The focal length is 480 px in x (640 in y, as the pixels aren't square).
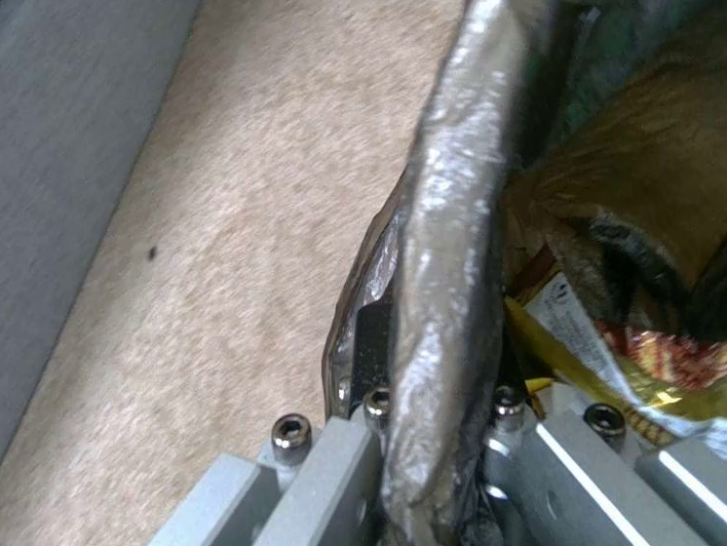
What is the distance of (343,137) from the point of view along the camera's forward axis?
57.2 centimetres

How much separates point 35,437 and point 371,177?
1.375 ft

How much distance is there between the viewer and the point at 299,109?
23.78 inches

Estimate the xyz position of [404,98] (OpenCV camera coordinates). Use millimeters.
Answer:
(49, -159, 569)

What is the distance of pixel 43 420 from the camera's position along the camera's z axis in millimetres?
524

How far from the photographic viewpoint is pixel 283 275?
0.524 metres

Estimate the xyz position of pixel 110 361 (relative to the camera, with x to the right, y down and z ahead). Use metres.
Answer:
(-0.280, 0.073, 0.534)

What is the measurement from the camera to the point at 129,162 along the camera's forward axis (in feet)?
2.058

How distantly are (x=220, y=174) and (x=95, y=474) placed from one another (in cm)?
28.4

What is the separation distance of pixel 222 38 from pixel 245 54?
0.166 feet

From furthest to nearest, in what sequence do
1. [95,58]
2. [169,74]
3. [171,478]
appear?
[169,74] → [95,58] → [171,478]

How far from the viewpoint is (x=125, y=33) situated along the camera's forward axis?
59.4cm

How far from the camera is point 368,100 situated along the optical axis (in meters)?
0.582

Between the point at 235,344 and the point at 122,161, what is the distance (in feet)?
0.871

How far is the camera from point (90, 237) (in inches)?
22.96

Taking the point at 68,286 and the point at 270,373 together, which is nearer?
the point at 270,373

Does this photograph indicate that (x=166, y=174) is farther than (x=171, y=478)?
Yes

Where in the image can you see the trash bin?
[455,220]
